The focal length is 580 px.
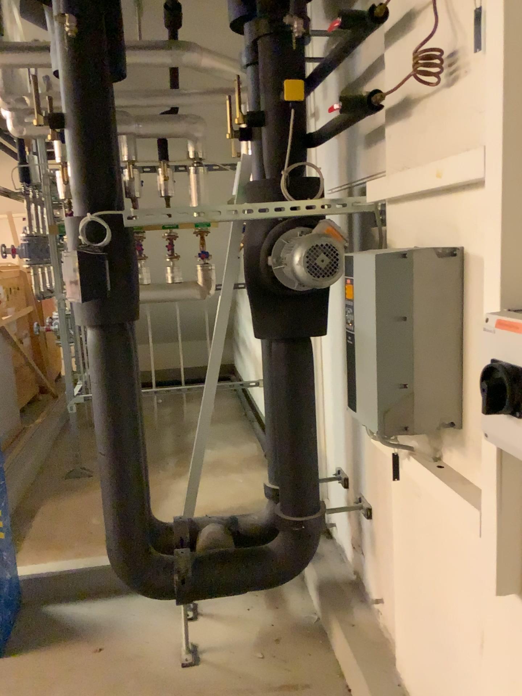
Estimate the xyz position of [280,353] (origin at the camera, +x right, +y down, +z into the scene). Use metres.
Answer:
(0.08, 0.05, 2.15)

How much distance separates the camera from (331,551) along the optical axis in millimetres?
2615

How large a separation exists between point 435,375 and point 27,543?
256 centimetres

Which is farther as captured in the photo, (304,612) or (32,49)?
(32,49)

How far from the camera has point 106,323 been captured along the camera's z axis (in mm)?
1854

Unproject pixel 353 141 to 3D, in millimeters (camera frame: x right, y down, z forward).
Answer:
(327, -695, 2016)

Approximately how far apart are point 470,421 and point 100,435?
1238 millimetres

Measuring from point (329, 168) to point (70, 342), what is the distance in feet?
7.88

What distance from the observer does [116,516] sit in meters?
2.04

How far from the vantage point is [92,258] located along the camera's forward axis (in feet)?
6.15

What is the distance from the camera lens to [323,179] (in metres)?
2.10

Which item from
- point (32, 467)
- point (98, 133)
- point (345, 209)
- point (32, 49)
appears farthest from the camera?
point (32, 467)

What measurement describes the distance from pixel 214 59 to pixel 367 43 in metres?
1.42

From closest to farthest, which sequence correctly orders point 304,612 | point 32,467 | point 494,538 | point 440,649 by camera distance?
point 494,538 → point 440,649 → point 304,612 → point 32,467

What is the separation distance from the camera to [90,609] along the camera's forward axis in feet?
8.14

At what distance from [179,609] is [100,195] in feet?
5.71

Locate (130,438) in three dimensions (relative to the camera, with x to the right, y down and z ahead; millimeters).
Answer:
(-452, 341, 2018)

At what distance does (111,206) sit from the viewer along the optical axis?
5.89 ft

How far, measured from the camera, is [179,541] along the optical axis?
2.25 meters

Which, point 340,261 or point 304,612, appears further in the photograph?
point 304,612

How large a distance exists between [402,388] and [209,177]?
2.59 m

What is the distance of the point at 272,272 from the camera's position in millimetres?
1842
